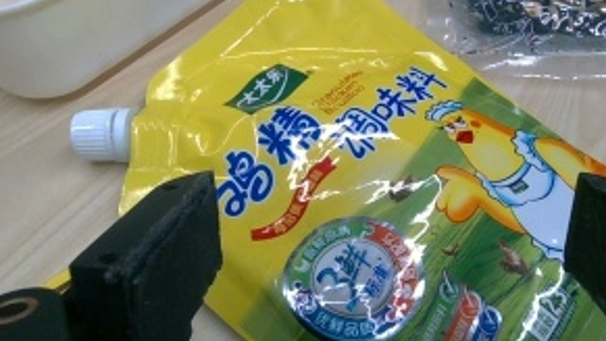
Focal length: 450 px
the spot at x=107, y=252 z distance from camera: 6.9 centimetres.
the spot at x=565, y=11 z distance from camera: 23.5 centimetres.
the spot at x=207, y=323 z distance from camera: 15.1 centimetres.
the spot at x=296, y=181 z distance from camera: 16.2 centimetres.
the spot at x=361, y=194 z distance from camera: 15.5 centimetres.
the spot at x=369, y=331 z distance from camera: 12.9 centimetres.
